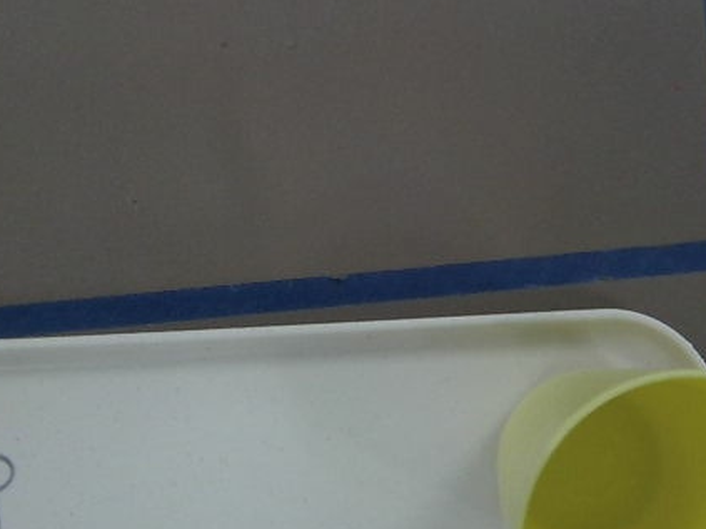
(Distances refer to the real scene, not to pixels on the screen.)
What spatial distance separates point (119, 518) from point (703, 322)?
194mm

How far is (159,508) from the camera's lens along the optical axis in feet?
0.809

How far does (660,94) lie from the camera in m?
0.247

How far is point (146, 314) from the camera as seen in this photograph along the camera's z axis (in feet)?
0.821

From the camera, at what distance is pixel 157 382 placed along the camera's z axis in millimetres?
247

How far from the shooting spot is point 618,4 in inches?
9.75

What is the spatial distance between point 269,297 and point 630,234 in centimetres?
11.8

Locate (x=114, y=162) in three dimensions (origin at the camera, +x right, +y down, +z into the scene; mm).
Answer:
(-76, -33, 251)

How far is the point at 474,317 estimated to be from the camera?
24.0 cm

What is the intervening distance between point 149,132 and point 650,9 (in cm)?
16.8

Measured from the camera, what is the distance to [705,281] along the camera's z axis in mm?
246

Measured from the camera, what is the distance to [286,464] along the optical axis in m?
0.246

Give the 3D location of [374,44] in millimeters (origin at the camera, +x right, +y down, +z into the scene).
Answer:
(7, -72, 250)

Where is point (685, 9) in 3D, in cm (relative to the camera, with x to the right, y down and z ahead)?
(11.0, -8.5, 24.7)

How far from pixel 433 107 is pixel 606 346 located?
94mm

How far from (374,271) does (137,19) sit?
4.38 inches

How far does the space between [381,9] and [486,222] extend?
78mm

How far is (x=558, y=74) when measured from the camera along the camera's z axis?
9.76 inches
